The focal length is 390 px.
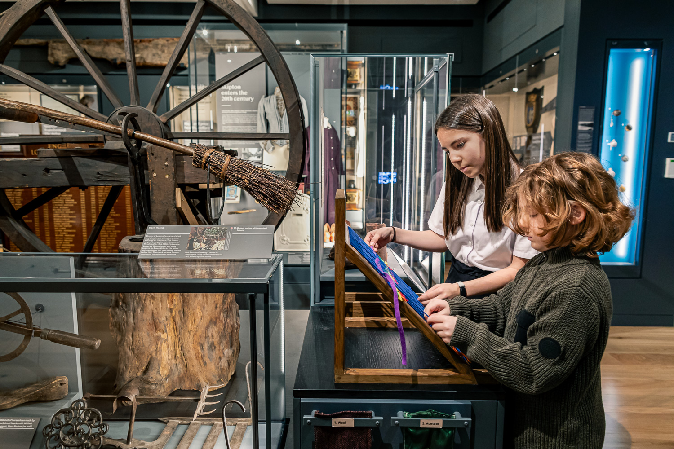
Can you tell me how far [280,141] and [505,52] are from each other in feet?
7.37

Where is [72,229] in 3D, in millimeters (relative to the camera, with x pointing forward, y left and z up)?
(3631, 2485, -48)

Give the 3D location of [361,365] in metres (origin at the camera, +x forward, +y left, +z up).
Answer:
(1.02, -0.06, -0.37)

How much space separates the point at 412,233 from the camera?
1.61 metres

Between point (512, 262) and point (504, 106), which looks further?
point (504, 106)

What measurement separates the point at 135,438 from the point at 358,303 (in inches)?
33.1

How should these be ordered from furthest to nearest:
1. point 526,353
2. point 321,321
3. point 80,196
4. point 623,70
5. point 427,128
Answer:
point 80,196
point 623,70
point 427,128
point 321,321
point 526,353

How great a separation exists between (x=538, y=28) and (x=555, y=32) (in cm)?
18

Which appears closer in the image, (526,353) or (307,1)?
(526,353)

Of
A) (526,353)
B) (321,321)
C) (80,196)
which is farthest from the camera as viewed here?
(80,196)

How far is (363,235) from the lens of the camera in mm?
2121

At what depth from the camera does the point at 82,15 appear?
378cm

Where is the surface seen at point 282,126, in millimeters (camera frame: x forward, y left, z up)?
(3555, 497, 902)

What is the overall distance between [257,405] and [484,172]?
3.31 feet

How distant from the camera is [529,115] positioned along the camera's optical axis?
3.38 m

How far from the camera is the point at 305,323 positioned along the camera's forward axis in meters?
2.12

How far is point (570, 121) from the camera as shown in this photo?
2918 millimetres

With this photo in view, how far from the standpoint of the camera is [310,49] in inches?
143

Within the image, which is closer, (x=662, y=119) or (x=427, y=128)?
(x=427, y=128)

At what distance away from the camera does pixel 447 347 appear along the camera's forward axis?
96 cm

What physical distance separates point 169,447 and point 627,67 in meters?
3.78

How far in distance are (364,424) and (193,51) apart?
357 cm

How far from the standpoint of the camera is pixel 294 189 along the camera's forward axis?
1.46 m
